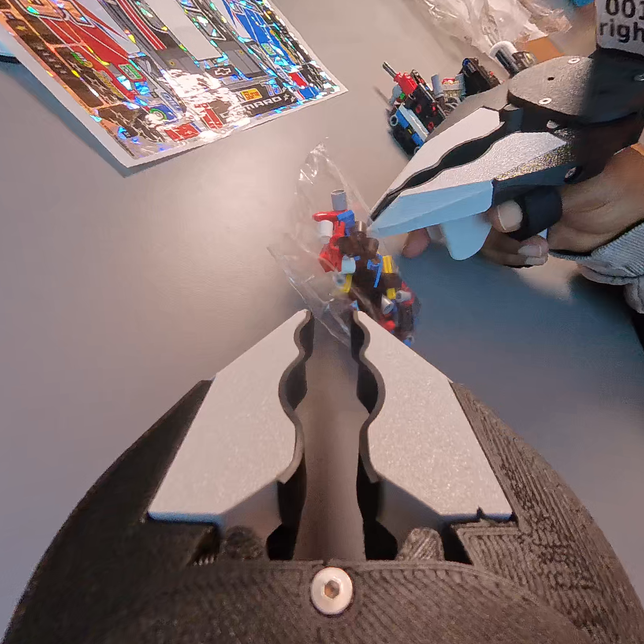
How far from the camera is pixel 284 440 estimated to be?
0.252 ft

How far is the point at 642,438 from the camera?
0.268 m

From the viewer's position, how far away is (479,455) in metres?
0.072

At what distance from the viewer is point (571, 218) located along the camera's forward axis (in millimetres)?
236

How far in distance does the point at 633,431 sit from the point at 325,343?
0.272m

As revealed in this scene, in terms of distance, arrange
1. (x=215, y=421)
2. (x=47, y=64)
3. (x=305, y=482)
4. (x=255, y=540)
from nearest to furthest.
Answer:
(x=255, y=540), (x=215, y=421), (x=305, y=482), (x=47, y=64)

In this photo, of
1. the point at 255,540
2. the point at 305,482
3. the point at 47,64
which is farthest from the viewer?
the point at 47,64

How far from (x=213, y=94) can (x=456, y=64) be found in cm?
35.1

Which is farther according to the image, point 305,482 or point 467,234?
point 467,234

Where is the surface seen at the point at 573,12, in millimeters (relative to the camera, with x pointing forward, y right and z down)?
(811, 548, -667)

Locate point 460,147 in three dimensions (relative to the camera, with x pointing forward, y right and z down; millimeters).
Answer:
(199, 76, -93)

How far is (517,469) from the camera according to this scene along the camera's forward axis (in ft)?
0.226

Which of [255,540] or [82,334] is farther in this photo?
[82,334]

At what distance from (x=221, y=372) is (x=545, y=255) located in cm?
23.6

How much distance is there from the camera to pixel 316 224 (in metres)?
0.178

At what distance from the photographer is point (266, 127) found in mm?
233

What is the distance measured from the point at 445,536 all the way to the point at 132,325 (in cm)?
13.2

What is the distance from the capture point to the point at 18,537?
100 millimetres

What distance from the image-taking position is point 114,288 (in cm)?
14.6

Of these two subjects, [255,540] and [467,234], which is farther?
[467,234]

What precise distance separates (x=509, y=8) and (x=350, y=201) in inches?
15.08

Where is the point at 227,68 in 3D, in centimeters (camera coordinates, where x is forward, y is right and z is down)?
(23.8, -5.9, -15.7)

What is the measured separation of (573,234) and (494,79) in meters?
0.150
